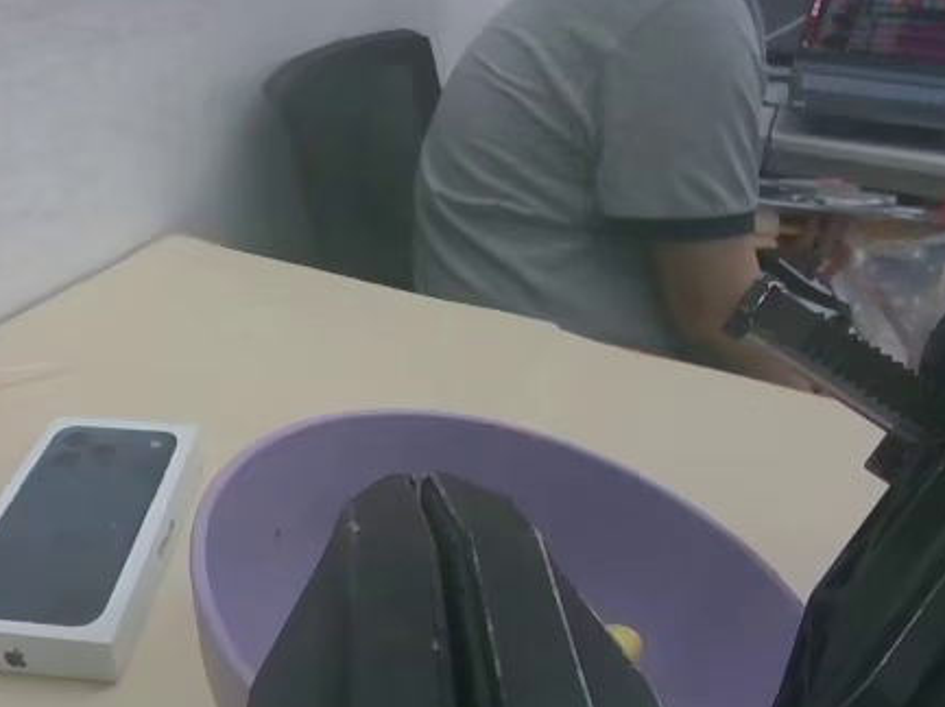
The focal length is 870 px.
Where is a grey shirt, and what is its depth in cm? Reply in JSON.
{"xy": [594, 123], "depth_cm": 82.6}
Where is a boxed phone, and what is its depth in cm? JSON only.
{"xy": [46, 592], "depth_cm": 38.2}
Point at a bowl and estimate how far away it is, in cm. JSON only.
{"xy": [653, 564], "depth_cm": 25.5}
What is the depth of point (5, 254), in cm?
65.6
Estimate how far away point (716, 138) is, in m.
0.798
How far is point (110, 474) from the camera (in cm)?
45.6
